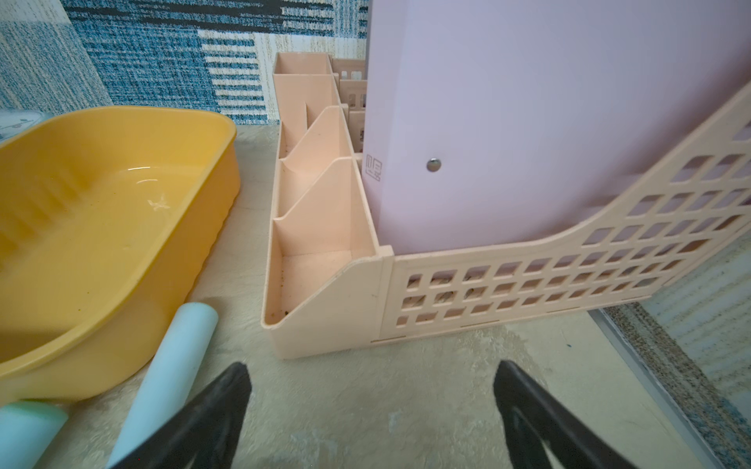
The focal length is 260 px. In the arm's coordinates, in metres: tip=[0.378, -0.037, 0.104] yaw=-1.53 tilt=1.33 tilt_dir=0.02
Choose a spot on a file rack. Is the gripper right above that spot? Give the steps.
File rack: at (390, 308)
Going straight down, the gripper lands at: (357, 450)
Gap right in the image ≈ 0.013 m
Gap up in the image ≈ 0.054 m
Image right, in the arm's axes = (cos(yaw), sin(yaw)) = (cos(-1.53), sin(-1.53)) = (0.041, -0.999)
Image up, in the arm's axes = (-sin(yaw), cos(yaw)) = (0.999, 0.041)
Move = gap right × image right + gap up × image up = 0.013 × (0.041, -0.999) + 0.054 × (0.999, 0.041) = (0.054, -0.011) m
Target = tip + move = (0.378, -0.037) + (0.054, -0.011) = (0.432, -0.048) m
Length of the move = √(0.054² + (-0.011)²) = 0.055 m
Lined up (within 0.02 m)? 0.055 ≥ 0.02, so no
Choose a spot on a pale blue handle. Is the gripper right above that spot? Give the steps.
Pale blue handle: at (167, 381)
Going straight down, the gripper lands at: (357, 450)
Gap right in the image ≈ -0.107 m
Gap up in the image ≈ 0.020 m
Image right, in the arm's axes = (cos(yaw), sin(yaw)) = (cos(-1.53), sin(-1.53)) = (0.041, -0.999)
Image up, in the arm's axes = (-sin(yaw), cos(yaw)) = (0.999, 0.041)
Move = gap right × image right + gap up × image up = -0.107 × (0.041, -0.999) + 0.020 × (0.999, 0.041) = (0.016, 0.108) m
Target = tip + move = (0.378, -0.037) + (0.016, 0.108) = (0.394, 0.071) m
Length of the move = √(0.016² + 0.108²) = 0.109 m
Lined up (within 0.02 m)? 0.109 ≥ 0.02, so no
